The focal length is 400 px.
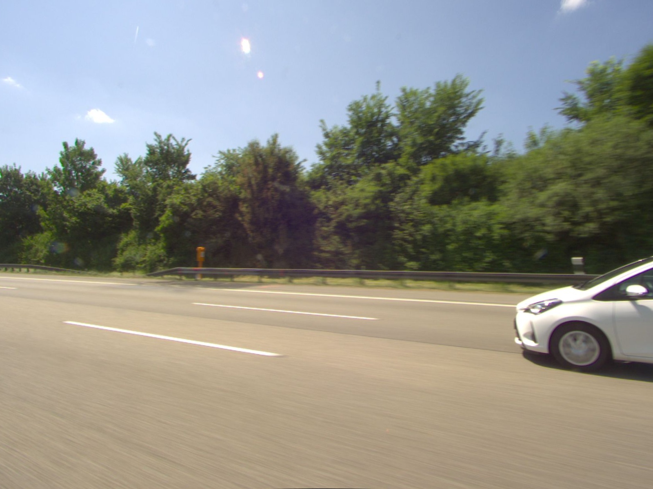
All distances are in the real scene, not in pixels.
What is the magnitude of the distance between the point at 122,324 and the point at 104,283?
14.2 meters

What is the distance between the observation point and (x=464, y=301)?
12475mm

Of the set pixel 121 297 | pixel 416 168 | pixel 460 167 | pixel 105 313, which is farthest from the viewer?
pixel 416 168

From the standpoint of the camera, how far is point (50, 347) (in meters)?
6.44

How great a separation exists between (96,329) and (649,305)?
906 cm

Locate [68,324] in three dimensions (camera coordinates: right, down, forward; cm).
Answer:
(-559, 167, 859)

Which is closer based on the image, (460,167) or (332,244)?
(460,167)

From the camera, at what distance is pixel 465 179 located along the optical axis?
2330cm

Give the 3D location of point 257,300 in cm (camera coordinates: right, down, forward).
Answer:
(-222, 175, 1285)

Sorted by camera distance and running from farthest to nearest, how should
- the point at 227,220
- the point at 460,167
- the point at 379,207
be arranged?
the point at 227,220 → the point at 379,207 → the point at 460,167

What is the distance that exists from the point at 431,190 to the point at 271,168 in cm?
1256

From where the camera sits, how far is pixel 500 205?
21.7 metres

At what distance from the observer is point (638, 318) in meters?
4.77

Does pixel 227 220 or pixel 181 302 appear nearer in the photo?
pixel 181 302

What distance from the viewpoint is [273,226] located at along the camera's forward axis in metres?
30.4

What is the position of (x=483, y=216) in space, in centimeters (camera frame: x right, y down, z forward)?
(825, -140, 2119)

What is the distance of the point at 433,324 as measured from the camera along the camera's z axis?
846 centimetres

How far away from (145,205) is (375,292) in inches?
1156

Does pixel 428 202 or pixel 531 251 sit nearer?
pixel 531 251

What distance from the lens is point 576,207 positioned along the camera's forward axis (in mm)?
19361

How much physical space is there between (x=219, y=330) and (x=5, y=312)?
6.79 m

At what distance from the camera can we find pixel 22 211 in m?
49.7

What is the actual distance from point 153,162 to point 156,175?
6.69 feet
